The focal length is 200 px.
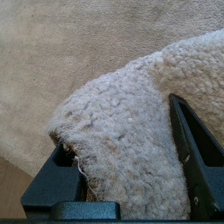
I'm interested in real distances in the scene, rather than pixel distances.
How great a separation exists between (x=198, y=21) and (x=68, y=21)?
12.50 inches

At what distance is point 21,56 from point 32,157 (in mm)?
300

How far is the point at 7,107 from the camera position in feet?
1.932

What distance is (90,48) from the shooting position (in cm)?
45.5

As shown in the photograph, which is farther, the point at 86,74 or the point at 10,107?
the point at 10,107

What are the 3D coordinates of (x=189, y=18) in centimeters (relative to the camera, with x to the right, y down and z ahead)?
(13.4, -16.1, 34.6)

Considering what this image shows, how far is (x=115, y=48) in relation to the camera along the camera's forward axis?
0.419 m

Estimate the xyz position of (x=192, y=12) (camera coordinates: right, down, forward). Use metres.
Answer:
(0.139, -0.172, 0.345)

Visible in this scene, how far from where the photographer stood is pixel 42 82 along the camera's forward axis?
522mm

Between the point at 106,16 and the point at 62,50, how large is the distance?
5.36 inches

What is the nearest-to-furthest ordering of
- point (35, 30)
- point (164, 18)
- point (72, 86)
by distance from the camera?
1. point (164, 18)
2. point (72, 86)
3. point (35, 30)

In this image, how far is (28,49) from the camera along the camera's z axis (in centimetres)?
58.1

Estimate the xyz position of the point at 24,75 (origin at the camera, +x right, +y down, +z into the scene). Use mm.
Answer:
(-246, -103, 569)

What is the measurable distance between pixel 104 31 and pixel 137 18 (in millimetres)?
78

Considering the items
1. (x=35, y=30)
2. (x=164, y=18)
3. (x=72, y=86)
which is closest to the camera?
(x=164, y=18)

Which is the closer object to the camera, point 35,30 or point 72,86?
point 72,86

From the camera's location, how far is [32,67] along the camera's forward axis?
0.558 meters

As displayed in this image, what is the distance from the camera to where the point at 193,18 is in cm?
34.3

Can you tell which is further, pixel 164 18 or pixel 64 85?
pixel 64 85

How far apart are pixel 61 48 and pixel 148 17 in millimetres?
229

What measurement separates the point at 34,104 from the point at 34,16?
0.892 feet

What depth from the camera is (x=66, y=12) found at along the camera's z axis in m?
0.521

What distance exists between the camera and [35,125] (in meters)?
0.511
